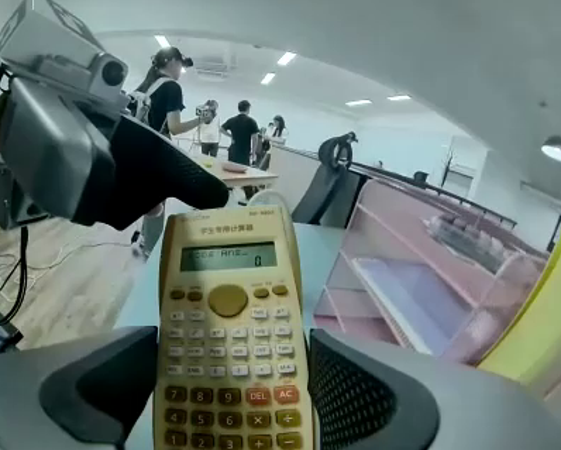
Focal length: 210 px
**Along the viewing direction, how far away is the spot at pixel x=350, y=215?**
About 102.6 cm

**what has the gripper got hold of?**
a gold calculator

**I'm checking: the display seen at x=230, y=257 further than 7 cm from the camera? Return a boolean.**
True

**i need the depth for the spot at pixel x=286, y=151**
About 207.9 cm

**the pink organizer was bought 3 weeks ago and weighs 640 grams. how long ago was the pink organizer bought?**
it was bought 3 weeks ago.

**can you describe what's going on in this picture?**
a gripper holds a gold calculator over a light blue table beside a pink translucent organizer, while several people stand around in a bright room behind.

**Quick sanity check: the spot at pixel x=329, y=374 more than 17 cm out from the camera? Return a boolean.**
False

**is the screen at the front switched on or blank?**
it's switched on, with some text and a 0 showing.

